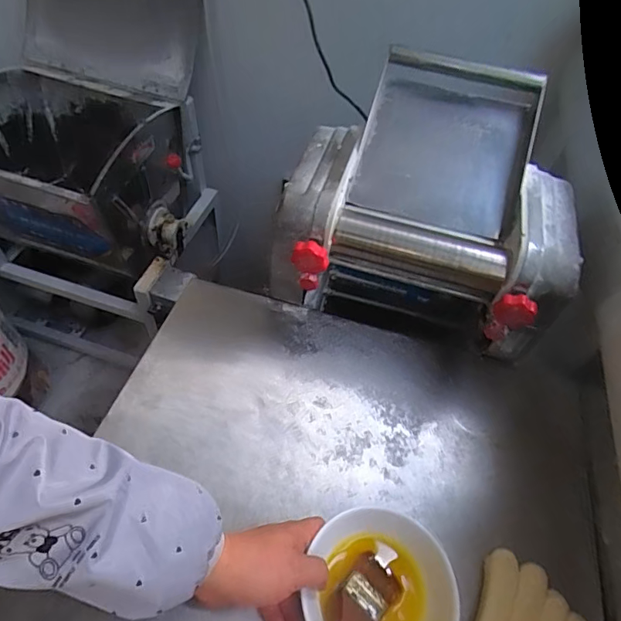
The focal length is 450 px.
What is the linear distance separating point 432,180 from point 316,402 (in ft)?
1.157

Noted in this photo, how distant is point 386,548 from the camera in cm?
47.1

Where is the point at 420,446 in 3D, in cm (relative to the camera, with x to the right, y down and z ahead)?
(14.0, 17.3, 56.6)

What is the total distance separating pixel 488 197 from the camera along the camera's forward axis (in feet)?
1.994

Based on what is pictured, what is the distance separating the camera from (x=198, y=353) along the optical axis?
618 millimetres

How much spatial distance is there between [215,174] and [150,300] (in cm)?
46.3

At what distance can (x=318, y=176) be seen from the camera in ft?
1.905

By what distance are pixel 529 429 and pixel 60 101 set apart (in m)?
1.150

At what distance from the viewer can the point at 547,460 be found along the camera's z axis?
561 millimetres

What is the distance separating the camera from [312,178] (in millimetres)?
579

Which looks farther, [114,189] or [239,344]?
[114,189]

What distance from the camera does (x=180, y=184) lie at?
46.84 inches

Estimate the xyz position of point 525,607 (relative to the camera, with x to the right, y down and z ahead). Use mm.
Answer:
(215, 297, 447)

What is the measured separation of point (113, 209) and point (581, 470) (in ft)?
3.003

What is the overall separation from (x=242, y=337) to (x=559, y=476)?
17.61 inches

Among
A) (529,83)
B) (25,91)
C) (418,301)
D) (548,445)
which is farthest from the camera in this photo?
(25,91)

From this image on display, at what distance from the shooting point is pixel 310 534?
44.8 cm

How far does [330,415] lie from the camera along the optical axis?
1.913 ft

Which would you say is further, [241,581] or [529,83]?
[529,83]

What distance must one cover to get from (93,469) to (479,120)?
0.661 metres

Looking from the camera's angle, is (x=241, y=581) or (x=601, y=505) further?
(x=601, y=505)

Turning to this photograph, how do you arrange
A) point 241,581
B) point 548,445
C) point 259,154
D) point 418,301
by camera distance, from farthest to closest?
point 259,154 > point 418,301 > point 548,445 > point 241,581

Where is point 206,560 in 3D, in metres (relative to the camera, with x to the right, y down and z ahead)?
(-0.084, 0.202, 0.361)
